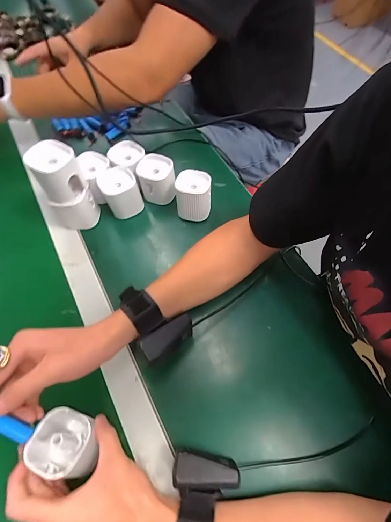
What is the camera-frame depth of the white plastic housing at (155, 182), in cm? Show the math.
Edge pixels: (155, 153), (155, 204)
Real size across the line of sight ≈ 9.0 cm
Apparent size = 204 - 153 = 51 px
Focal length ≈ 280 px
Distance = focal length × real size / apparent size = 280 × 9.0 / 51 = 49.4 cm
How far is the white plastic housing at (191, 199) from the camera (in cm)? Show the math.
Edge pixels: (193, 169), (193, 222)
Real size across the line of sight ≈ 8.9 cm
Apparent size = 222 - 169 = 53 px
Distance = focal length × real size / apparent size = 280 × 8.9 / 53 = 47.0 cm
